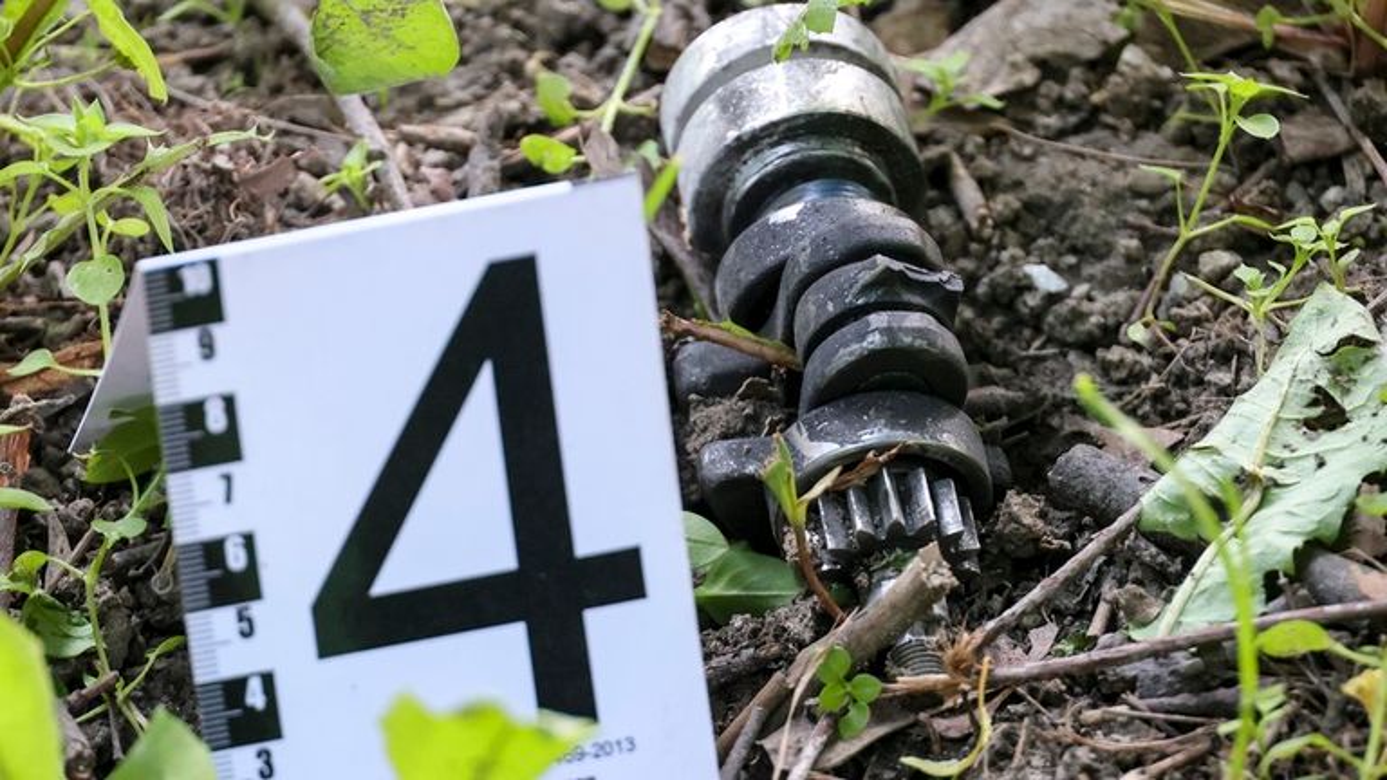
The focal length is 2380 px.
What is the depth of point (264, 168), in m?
0.459
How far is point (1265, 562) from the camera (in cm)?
34.7
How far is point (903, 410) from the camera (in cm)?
37.9
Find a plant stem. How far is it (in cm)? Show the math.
Position in the image: (813, 575)
Endpoints: (791, 524), (837, 622)
Apparent size = sqrt((837 - 791)^2 + (622 - 524)^2) = 108 px
True size: about 1.7 cm
Distance from the camera = focal length * true size / apparent size = 2380 * 1.7 / 108 = 37.5 cm
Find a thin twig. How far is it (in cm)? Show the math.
Position in the image: (860, 632)
Endpoints: (717, 739), (947, 566)
Apparent size = sqrt((947 - 717)^2 + (739 - 566)^2) = 288 px
True size: about 4.3 cm
Distance from the camera = focal length * true size / apparent size = 2380 * 4.3 / 288 = 35.5 cm
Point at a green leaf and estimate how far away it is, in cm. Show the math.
Position in the image: (746, 585)
Endpoints: (694, 594), (795, 576)
Apparent size = sqrt((795 - 694)^2 + (594 - 576)^2) = 103 px
True size: about 1.7 cm
Distance from the camera = focal length * true size / apparent size = 2380 * 1.7 / 103 = 39.3 cm
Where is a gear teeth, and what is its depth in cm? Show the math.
Position in the image: (898, 519)
Endpoints: (815, 517), (976, 520)
Apparent size = sqrt((976 - 815)^2 + (520 - 517)^2) = 161 px
True size: about 2.5 cm
Distance from the camera = focal length * true size / apparent size = 2380 * 2.5 / 161 = 37.0 cm
